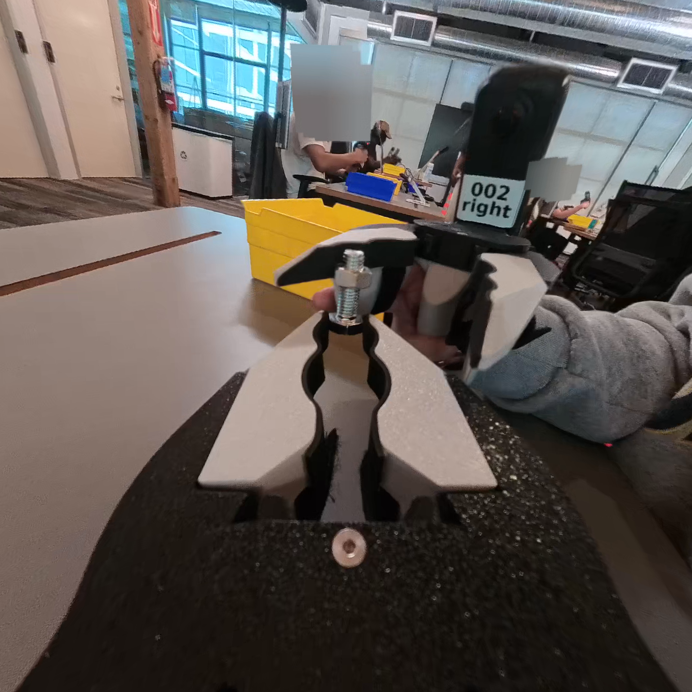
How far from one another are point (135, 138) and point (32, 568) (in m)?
5.573

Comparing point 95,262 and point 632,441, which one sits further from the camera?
point 95,262

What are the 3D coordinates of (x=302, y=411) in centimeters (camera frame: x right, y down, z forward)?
(-1.2, 1.8, 8.1)

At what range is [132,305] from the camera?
0.307 metres

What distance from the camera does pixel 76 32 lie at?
3.069 m

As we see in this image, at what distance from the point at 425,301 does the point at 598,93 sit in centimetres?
763.0

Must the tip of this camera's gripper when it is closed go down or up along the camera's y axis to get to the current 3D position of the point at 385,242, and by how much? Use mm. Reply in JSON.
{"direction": "up", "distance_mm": 40}

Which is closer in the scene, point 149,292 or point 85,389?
point 85,389

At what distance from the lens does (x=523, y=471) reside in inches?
2.60

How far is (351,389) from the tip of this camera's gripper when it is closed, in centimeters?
12.6

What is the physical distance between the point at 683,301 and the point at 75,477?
491 mm

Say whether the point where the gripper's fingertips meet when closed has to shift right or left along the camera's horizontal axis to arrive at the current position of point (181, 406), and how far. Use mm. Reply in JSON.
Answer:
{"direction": "left", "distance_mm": 120}

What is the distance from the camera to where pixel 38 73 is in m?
2.826

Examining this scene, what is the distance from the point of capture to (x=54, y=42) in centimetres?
290.9

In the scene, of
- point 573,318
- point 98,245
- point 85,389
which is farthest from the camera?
point 98,245

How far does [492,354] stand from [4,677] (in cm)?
19.8

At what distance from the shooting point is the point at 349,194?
5.332 feet

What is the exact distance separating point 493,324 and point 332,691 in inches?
3.58

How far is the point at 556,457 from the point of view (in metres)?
0.248

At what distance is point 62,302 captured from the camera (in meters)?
0.288

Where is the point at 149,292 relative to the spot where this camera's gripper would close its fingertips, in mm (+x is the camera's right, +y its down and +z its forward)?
(-229, -47, 185)

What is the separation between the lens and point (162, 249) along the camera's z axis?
1.487 ft

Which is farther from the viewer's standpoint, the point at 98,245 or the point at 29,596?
the point at 98,245

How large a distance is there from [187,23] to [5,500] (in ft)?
22.719

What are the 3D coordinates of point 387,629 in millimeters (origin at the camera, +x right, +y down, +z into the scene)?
(6, 40, 41)

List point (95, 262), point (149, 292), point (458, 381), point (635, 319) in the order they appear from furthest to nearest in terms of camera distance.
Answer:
1. point (95, 262)
2. point (149, 292)
3. point (635, 319)
4. point (458, 381)

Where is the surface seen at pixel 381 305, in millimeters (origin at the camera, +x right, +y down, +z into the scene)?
(23, -26, 186)
